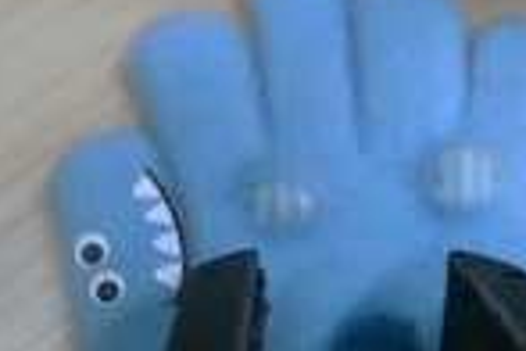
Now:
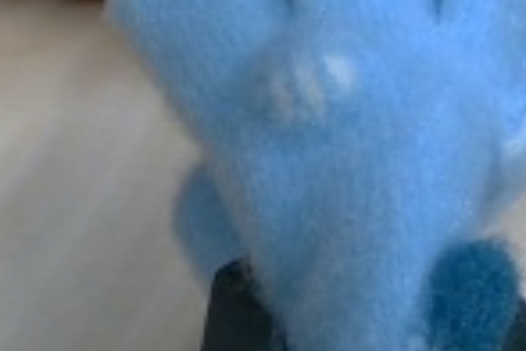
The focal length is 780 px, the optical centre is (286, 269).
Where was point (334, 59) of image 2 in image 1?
moved
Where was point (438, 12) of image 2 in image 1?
out of view
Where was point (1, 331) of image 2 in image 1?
out of view
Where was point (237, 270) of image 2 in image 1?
on the gripper
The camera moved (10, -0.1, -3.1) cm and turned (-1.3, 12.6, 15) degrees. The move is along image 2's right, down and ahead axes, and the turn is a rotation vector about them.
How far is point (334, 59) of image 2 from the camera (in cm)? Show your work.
Same point in image 1: it moved, so can't triangulate
Estimated depth ≈ 8.6 cm
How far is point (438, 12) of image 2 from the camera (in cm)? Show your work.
Same point in image 1: out of view, so can't triangulate
Estimated depth ≈ 9.1 cm
